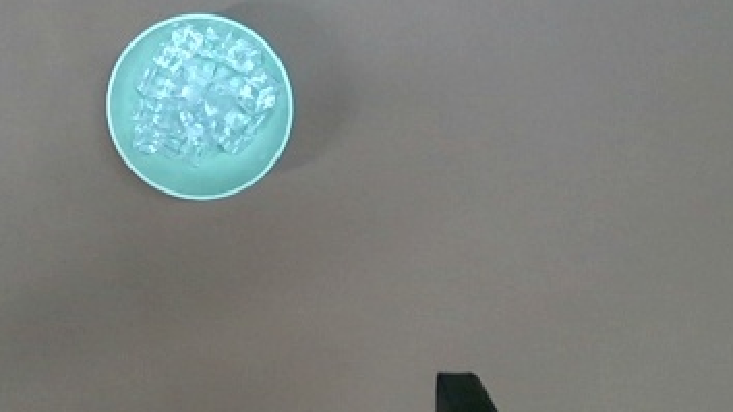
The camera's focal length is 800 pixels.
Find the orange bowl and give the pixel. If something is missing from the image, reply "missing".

missing

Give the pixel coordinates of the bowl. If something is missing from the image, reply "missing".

(131,152)

